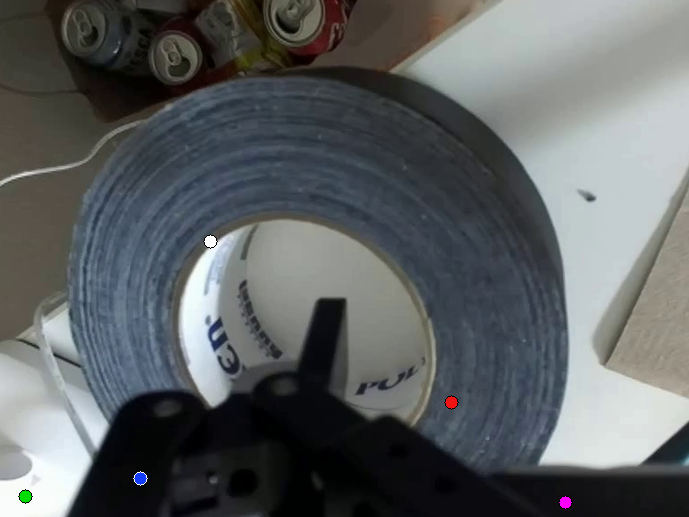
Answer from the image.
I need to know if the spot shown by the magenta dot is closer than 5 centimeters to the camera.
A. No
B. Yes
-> A
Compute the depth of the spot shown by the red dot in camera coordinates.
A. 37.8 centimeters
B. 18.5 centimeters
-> B
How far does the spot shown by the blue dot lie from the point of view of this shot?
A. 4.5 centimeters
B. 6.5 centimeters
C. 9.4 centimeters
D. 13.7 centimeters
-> C
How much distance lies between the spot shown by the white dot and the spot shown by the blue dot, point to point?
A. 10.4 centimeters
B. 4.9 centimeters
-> A
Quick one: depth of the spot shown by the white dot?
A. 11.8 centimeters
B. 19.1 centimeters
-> B
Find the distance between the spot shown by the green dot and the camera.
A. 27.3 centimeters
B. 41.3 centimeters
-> A
